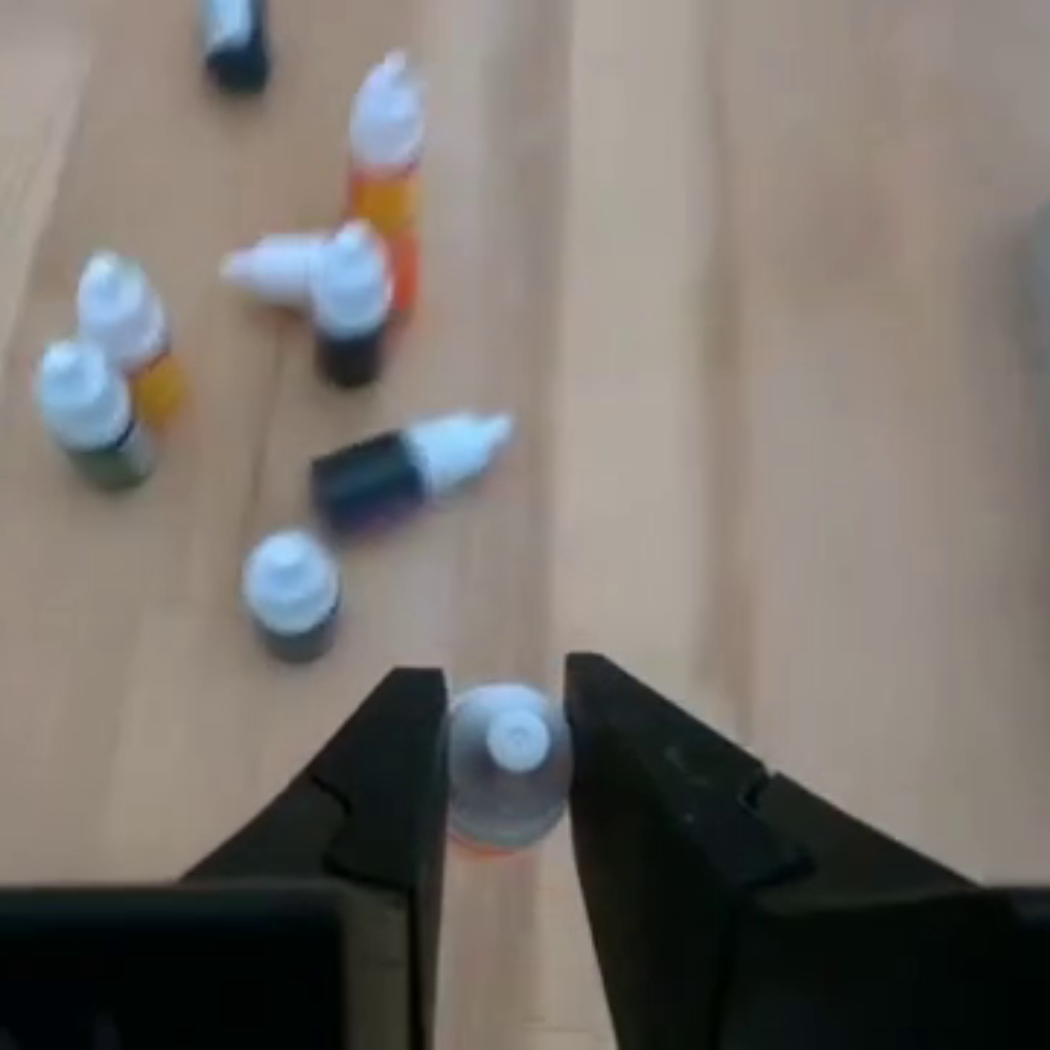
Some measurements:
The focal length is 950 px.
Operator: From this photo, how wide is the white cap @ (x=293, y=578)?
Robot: 1.8 centimeters.
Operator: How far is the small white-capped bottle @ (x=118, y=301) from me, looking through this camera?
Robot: 19.7 centimeters.
